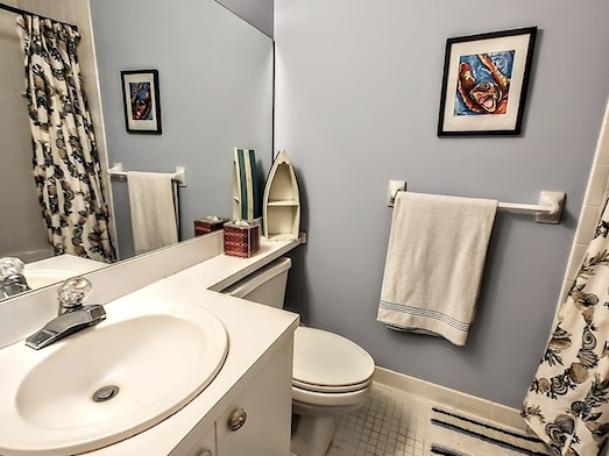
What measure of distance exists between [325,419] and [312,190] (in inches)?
39.4

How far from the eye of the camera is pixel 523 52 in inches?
41.9

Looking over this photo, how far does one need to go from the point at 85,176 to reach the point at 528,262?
1.57 metres

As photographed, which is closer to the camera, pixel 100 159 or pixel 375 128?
pixel 100 159

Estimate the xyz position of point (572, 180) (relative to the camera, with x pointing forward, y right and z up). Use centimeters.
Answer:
(110, 99, 18)

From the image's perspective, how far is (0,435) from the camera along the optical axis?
0.44m

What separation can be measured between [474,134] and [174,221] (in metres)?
1.20

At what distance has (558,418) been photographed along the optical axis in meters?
1.15

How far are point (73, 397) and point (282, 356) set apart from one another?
0.45 metres

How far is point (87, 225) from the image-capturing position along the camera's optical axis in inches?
32.8

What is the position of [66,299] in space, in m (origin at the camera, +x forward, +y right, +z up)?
(0.72, -0.55, -0.17)

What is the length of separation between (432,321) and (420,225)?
455 mm

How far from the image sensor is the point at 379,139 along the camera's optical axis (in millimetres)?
1339

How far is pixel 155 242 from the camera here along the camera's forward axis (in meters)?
1.03

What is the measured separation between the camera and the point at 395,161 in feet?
4.38

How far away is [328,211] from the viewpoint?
60.0 inches

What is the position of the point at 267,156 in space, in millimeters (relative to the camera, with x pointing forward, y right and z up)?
(1538, -188, 367)

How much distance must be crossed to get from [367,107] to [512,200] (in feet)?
2.32

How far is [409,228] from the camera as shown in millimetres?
1309

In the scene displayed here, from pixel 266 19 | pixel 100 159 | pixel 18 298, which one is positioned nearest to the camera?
pixel 18 298

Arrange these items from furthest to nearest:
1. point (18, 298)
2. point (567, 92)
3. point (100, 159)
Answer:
point (567, 92), point (100, 159), point (18, 298)

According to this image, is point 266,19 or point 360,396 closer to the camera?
point 360,396

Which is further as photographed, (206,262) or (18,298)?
(206,262)
